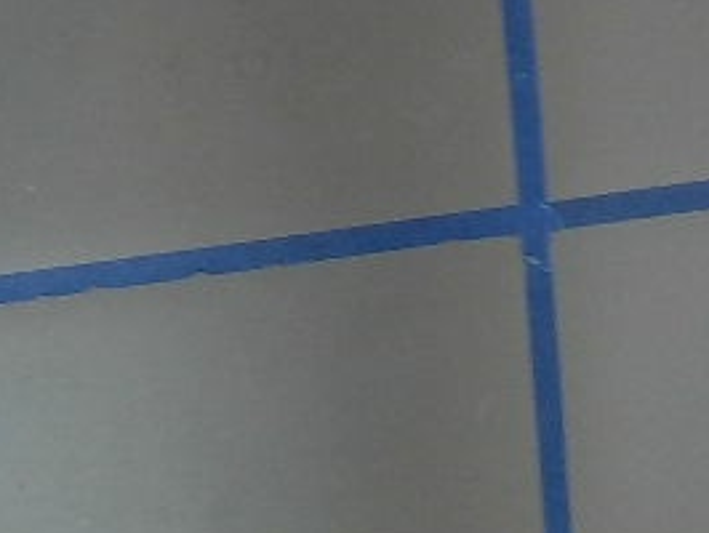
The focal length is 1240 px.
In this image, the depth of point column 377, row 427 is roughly 43.8 centimetres.
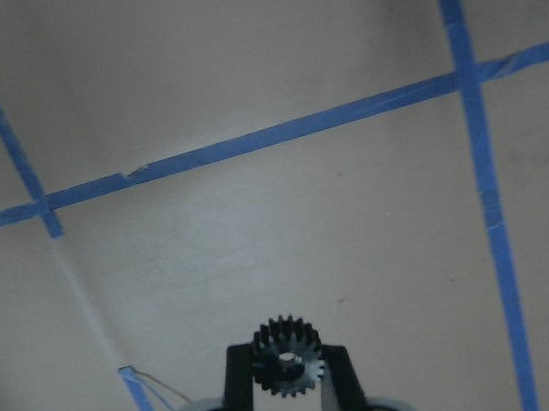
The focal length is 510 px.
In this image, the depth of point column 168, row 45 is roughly 25.8 centimetres.
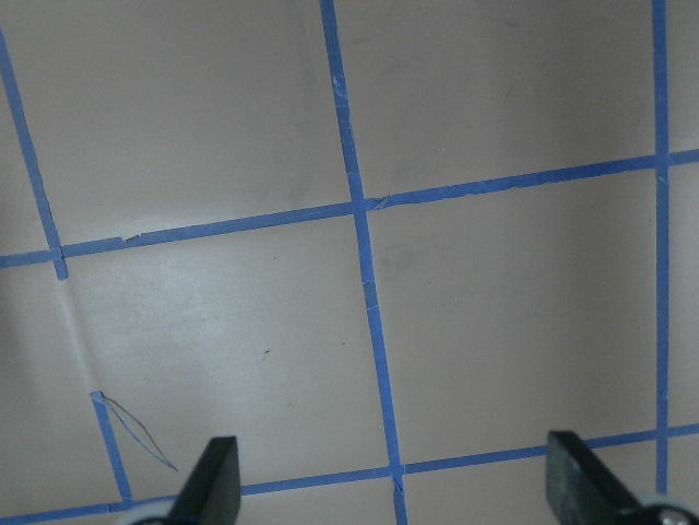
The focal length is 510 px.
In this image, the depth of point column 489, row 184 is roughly 39.8 centimetres.
